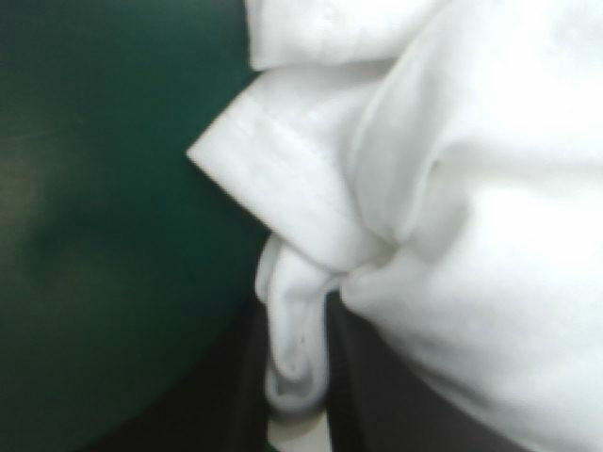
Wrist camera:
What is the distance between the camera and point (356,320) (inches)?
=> That's 3.9 inches.
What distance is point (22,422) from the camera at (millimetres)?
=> Its depth is about 122 millimetres.
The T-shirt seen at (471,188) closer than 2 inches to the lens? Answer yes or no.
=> No.
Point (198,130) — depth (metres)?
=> It's roughly 0.098 metres from the lens.
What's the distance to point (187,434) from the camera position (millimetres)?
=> About 62 millimetres from the camera.
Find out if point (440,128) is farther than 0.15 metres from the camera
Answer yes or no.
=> No.
